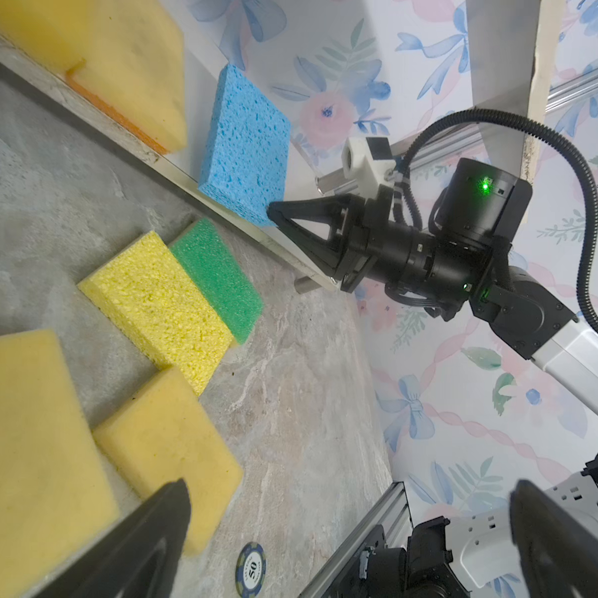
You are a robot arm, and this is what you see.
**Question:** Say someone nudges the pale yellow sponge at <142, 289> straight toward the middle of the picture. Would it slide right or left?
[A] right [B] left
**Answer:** A

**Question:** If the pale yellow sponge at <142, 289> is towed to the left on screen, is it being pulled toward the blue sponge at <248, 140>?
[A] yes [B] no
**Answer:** B

